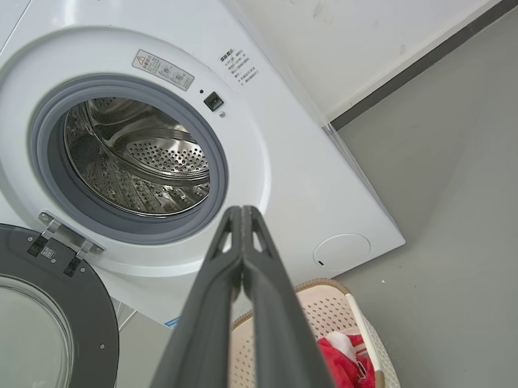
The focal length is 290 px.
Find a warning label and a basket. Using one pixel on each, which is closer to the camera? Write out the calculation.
Warning label: at (148, 63), depth ≈ 40.6 cm
Basket: at (327, 301), depth ≈ 54.0 cm
Comparison: 40.6 < 54.0
Closer to the camera: warning label
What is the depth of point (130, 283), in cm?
67.3
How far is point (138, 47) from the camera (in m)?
0.393
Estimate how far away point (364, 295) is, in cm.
60.7
